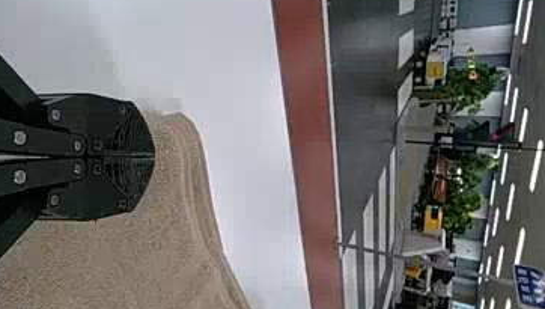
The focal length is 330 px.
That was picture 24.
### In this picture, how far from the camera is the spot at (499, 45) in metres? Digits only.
12.52

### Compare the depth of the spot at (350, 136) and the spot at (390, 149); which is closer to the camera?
spot at (350, 136)

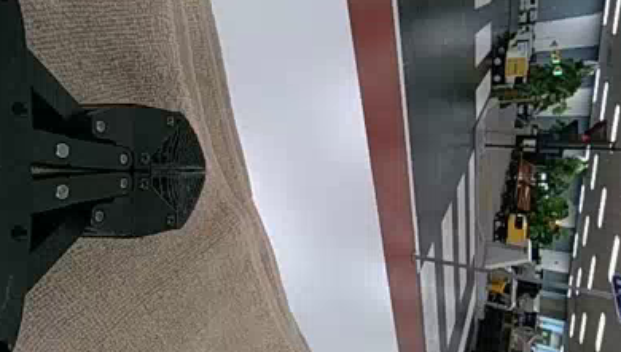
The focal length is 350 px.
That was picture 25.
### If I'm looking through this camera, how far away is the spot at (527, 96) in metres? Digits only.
7.39

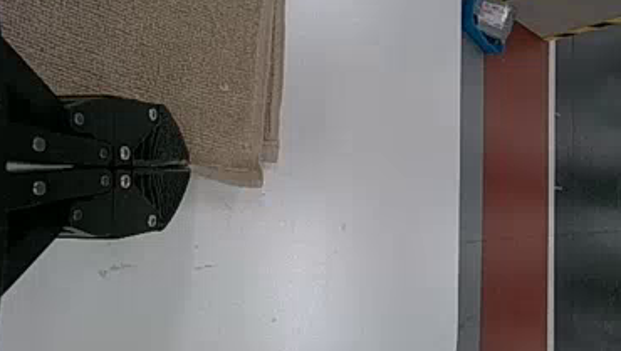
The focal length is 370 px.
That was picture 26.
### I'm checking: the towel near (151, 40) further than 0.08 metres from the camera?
Yes

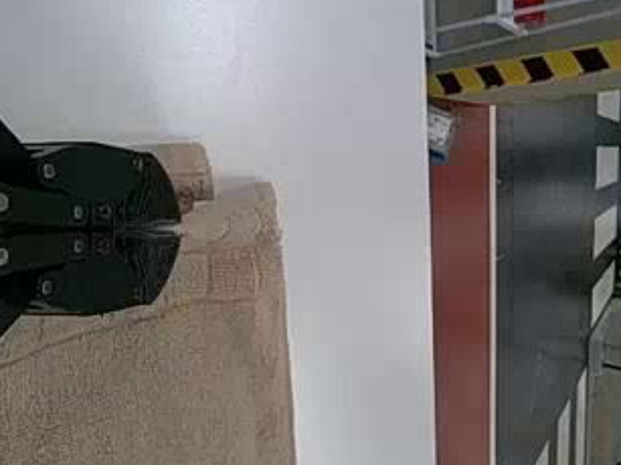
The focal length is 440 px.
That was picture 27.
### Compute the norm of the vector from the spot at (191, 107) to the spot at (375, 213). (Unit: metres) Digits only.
0.19

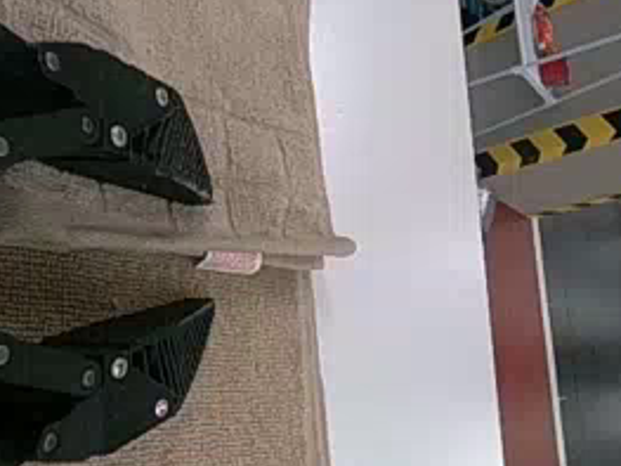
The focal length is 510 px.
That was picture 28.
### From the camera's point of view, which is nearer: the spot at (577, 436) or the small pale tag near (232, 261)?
small pale tag near (232, 261)

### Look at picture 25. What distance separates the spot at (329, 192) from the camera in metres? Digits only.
0.38

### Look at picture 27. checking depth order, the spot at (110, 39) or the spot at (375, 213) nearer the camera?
spot at (110, 39)

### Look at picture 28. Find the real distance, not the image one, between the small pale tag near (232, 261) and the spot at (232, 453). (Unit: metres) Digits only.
0.08

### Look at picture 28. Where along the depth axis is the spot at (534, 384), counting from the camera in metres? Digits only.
2.43

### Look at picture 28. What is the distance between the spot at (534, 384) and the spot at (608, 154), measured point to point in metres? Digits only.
1.19

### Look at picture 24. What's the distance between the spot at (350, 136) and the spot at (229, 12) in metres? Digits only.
3.52

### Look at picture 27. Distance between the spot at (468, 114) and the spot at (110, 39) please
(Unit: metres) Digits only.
2.54

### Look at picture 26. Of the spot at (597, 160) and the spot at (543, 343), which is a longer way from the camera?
spot at (597, 160)

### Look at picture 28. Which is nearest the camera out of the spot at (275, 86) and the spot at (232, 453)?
spot at (232, 453)

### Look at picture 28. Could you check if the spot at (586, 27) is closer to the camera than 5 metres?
Yes

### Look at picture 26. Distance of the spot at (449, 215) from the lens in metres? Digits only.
0.38

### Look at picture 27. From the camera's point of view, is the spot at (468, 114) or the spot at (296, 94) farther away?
spot at (468, 114)

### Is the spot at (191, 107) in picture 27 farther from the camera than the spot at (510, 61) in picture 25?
No

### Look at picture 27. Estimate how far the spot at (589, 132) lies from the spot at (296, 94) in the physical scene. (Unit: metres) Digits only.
6.06

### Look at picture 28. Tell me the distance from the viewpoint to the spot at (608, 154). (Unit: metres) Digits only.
1.97

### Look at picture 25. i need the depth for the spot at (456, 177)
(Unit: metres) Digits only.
5.03

